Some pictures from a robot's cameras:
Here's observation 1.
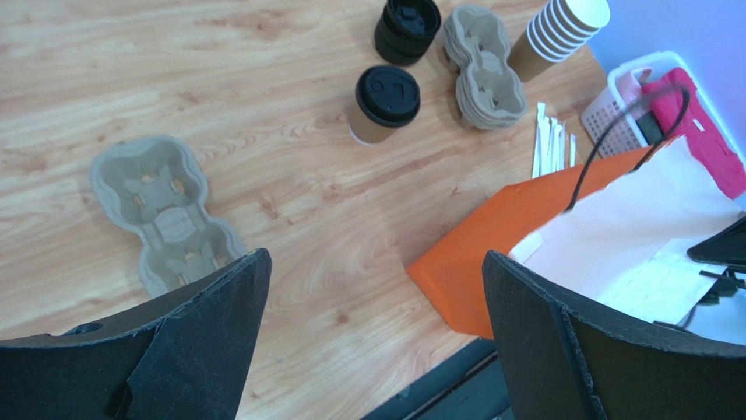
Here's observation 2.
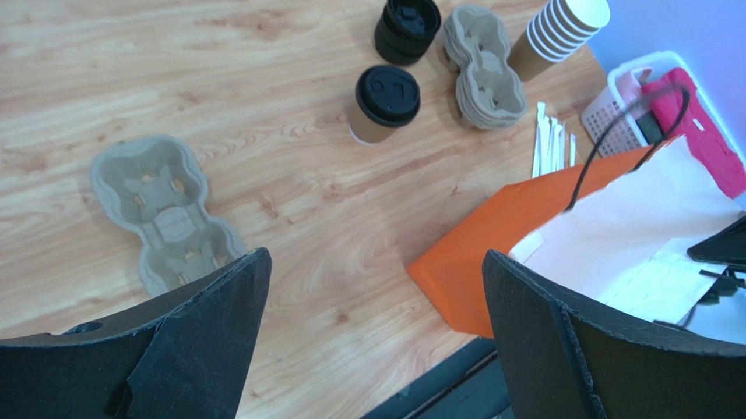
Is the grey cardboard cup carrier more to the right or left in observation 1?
Left.

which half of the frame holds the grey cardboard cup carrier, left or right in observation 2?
Left.

